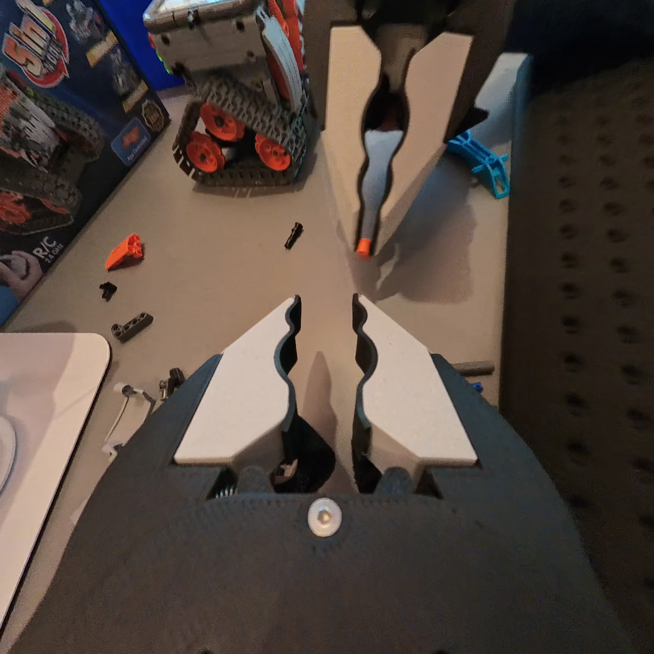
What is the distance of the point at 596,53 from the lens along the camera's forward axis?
0.707 feet

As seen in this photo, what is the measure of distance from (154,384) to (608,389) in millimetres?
278

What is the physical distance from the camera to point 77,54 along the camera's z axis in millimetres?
264

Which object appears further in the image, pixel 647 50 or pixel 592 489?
pixel 647 50

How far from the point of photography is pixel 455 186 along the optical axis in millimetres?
229

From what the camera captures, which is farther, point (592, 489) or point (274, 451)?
point (592, 489)

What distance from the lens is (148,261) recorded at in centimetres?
26.6

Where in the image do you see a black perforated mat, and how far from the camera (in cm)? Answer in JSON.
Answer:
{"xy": [580, 318], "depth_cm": 14.8}

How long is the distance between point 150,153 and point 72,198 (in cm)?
11.1

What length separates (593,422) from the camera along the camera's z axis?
0.128 m

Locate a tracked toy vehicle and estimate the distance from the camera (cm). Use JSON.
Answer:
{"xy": [244, 106], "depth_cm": 22.4}

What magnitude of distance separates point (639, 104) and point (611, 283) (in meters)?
0.160

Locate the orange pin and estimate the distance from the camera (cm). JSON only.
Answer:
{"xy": [363, 245], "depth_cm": 16.3}

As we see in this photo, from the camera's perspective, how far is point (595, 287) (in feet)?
0.502

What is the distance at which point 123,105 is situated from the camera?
310 millimetres

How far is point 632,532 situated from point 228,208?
0.341 m

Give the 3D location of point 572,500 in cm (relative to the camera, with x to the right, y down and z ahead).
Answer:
(10.6, 7.5, 11.9)

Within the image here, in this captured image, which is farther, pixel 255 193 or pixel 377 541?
pixel 255 193

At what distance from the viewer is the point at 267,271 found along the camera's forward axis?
0.759 ft

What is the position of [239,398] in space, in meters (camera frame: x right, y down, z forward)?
(-0.025, 0.020, 0.078)
